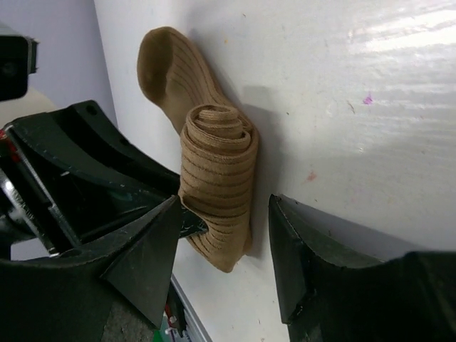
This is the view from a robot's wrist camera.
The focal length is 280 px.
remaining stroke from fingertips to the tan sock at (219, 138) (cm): 1.8
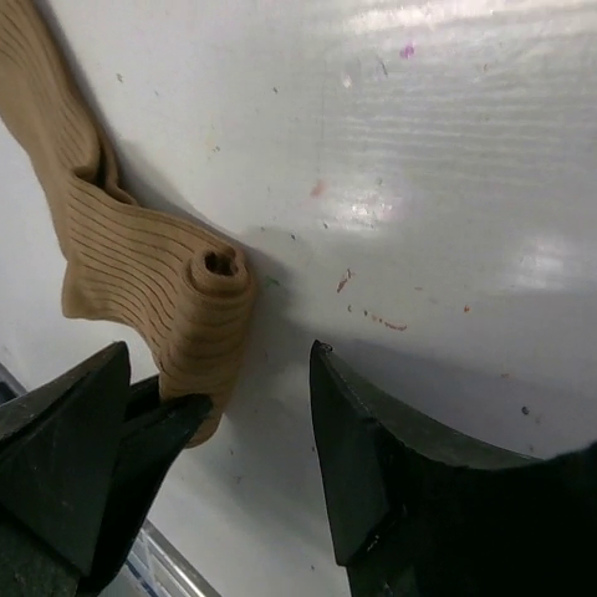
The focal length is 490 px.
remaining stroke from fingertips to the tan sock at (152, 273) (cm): 5.0
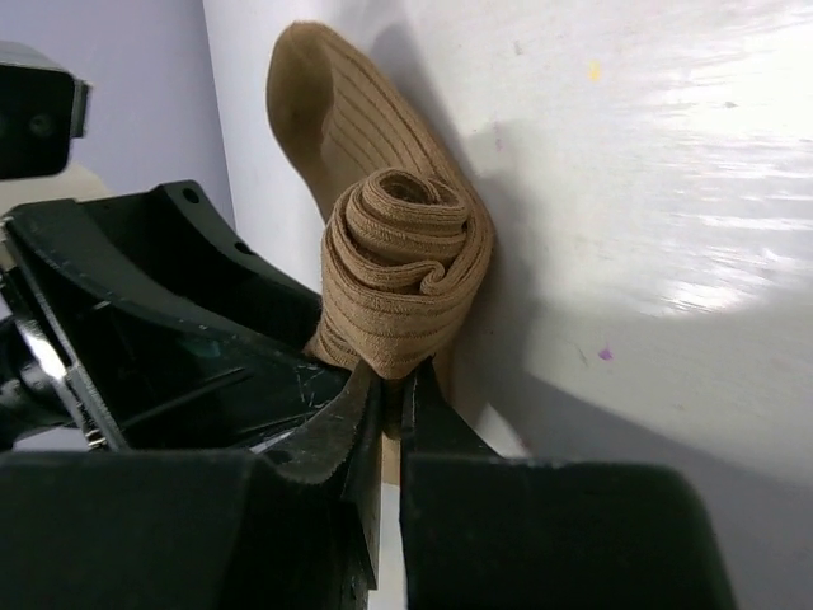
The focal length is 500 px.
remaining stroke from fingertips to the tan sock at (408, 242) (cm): 0.7
